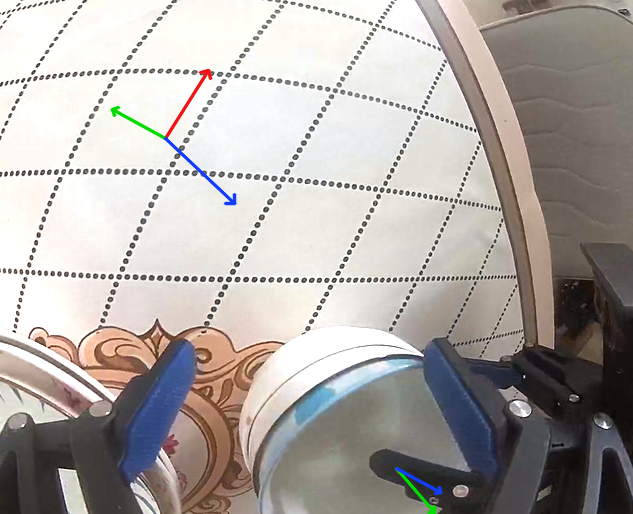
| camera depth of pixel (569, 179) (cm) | 35 |
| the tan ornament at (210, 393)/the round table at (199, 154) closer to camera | round table |
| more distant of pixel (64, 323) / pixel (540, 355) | pixel (540, 355) |
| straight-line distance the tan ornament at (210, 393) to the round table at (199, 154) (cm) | 14 |
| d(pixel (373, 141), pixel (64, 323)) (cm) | 22 |
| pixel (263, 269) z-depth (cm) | 18 |
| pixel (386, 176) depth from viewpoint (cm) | 20 |
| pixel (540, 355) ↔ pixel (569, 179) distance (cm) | 32 |
